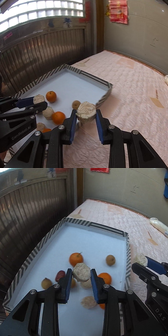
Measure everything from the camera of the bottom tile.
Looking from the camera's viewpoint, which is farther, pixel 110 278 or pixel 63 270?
pixel 63 270

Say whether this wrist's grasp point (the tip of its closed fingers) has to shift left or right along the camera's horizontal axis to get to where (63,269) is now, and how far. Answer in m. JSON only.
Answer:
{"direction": "left", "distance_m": 0.042}

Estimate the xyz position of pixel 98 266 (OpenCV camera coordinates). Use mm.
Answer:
(35, 35, 186)

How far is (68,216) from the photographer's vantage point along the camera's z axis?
1.107 feet

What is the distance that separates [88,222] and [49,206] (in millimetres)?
292

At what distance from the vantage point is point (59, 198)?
1.385 ft

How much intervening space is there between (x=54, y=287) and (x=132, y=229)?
368 millimetres

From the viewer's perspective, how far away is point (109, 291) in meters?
0.071

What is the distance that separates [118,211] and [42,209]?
44.5cm

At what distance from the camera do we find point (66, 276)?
0.096 m

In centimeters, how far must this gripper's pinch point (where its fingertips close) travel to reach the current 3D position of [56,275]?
5.9

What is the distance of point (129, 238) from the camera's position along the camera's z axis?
0.263m

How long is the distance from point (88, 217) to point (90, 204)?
0.204 metres

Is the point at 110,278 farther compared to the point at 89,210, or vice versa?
the point at 89,210

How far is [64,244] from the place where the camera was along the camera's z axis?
8.83 inches

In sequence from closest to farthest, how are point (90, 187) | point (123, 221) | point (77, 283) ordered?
point (77, 283) → point (123, 221) → point (90, 187)

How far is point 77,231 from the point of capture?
0.261m

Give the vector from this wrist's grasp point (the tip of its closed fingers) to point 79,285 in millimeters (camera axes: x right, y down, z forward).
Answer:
(-4, 35, 26)

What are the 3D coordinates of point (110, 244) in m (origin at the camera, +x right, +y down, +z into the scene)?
(0.080, -0.023, 0.234)

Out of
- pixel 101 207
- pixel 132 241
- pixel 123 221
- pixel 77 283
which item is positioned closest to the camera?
pixel 77 283

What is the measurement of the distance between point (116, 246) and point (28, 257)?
0.793ft

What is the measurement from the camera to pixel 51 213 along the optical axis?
0.407 m

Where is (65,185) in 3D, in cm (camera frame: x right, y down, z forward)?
(-12.7, -47.0, 40.5)

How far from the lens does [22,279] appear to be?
13.7 cm

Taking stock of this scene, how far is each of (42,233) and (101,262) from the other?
36.5cm

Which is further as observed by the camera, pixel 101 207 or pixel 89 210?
pixel 101 207

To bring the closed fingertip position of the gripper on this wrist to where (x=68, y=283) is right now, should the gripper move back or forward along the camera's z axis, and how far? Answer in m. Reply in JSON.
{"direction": "back", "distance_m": 0.045}
